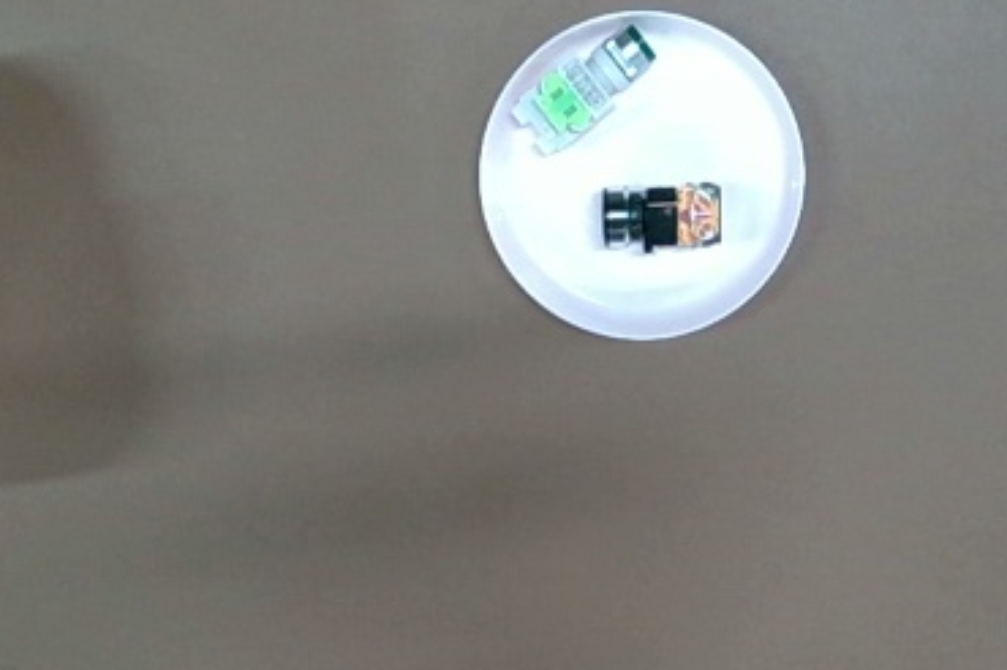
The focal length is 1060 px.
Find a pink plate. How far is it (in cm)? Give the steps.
Position in the image: (640, 295)
Edges: (642, 12), (642, 339)
Apparent size = 339 - 12 = 327 px
Actual size ≈ 18.5 cm
Distance from the camera = focal length · actual size / apparent size = 1060 · 18.5 / 327 = 60.0 cm
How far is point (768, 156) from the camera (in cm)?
60.3
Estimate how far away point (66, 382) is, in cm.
65.4
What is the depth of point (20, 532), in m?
0.674
